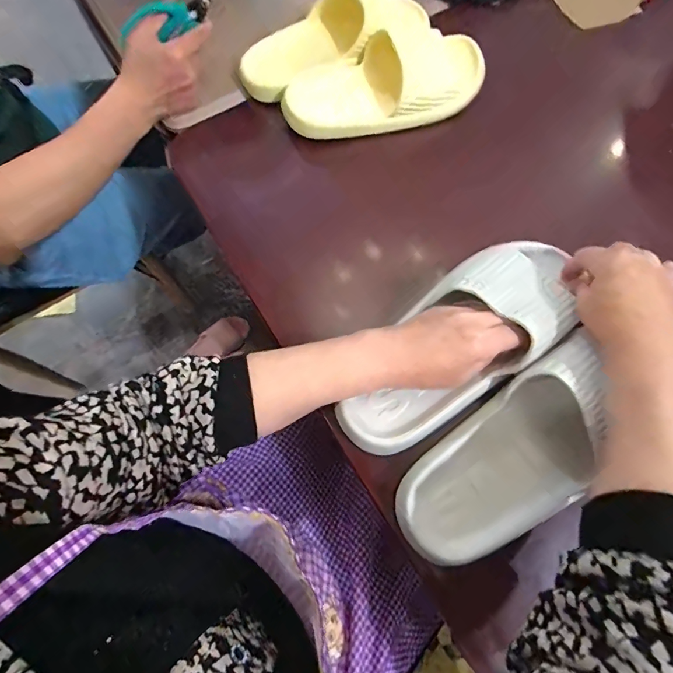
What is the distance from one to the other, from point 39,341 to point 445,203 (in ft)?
4.159

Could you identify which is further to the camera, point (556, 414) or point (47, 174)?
point (47, 174)

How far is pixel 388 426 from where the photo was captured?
0.363m

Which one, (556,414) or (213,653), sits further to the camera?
(556,414)

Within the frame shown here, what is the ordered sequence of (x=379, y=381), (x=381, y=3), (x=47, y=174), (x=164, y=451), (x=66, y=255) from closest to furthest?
1. (x=164, y=451)
2. (x=379, y=381)
3. (x=47, y=174)
4. (x=381, y=3)
5. (x=66, y=255)

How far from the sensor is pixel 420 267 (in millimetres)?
615

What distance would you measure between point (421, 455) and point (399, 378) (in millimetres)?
77

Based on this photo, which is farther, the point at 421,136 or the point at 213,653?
the point at 421,136

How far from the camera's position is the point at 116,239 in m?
0.781

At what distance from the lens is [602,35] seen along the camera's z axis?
0.557 m

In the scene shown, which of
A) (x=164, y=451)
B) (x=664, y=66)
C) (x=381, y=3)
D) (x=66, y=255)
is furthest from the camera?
(x=66, y=255)

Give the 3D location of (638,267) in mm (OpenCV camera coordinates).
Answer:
(234, -53, 313)

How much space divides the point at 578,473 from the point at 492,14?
59.9cm

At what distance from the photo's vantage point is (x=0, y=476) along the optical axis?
0.217 meters

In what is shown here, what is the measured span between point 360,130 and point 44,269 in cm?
63.2

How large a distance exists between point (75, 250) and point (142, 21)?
45.6cm

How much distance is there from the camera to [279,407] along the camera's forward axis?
340mm

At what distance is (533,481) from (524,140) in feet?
1.449

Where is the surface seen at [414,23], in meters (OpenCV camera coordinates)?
(0.094, -0.380, 0.489)

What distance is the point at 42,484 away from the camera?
0.751 feet

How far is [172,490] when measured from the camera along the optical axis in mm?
328

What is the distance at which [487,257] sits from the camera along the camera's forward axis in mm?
416

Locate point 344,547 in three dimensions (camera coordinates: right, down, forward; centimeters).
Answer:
(1.1, 28.6, 54.6)
